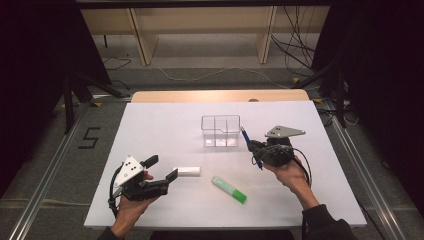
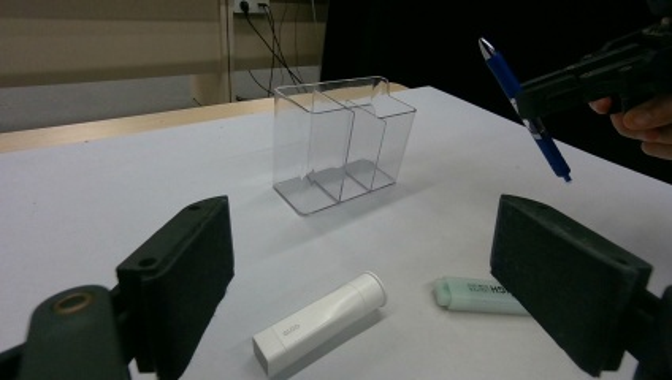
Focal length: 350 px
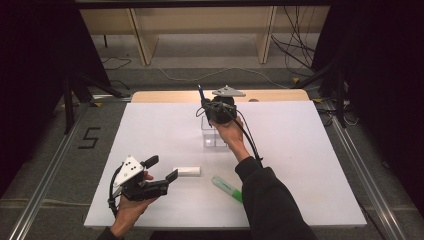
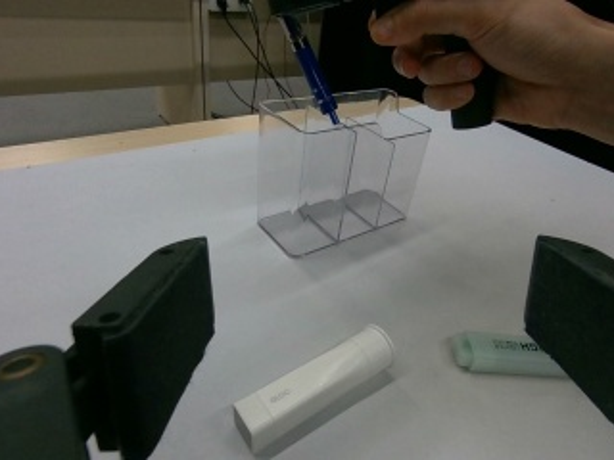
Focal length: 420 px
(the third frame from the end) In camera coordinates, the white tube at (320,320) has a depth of 205 millimetres.
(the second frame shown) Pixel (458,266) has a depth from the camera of 287 millimetres.
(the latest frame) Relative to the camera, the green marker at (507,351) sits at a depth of 240 millimetres.
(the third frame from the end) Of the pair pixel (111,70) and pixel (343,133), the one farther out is pixel (111,70).
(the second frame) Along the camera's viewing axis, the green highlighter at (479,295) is 245 millimetres out.
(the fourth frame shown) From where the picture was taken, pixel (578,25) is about 190 millimetres away.
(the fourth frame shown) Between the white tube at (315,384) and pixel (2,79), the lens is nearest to the white tube at (315,384).
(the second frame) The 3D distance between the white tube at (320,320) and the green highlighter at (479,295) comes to 119 millimetres.
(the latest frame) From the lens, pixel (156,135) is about 521 millimetres away.
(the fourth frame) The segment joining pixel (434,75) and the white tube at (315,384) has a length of 180 millimetres.
